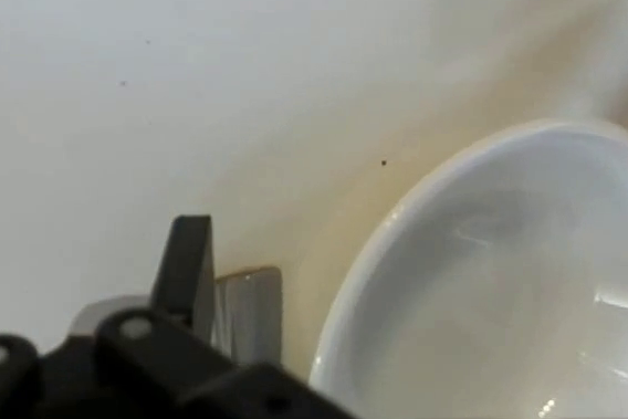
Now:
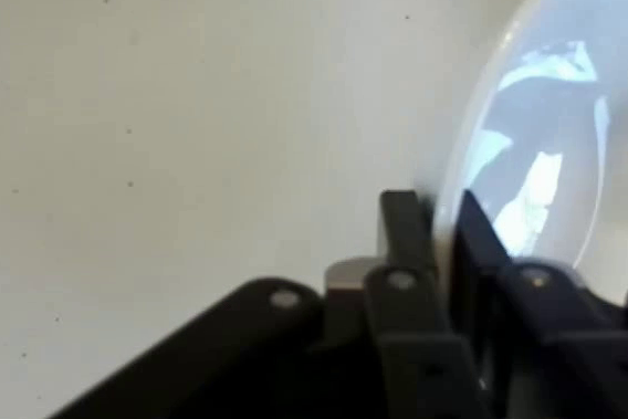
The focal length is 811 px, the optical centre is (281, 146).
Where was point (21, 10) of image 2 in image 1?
out of view
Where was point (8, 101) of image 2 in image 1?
out of view
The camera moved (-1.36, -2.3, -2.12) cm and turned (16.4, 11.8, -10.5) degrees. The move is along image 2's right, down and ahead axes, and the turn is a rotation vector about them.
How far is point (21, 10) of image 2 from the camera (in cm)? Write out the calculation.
Same point in image 1: out of view, so can't triangulate
Depth by eye ≈ 18.6 cm
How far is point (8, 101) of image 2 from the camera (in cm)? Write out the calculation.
Same point in image 1: out of view, so can't triangulate
Depth by eye ≈ 18.7 cm
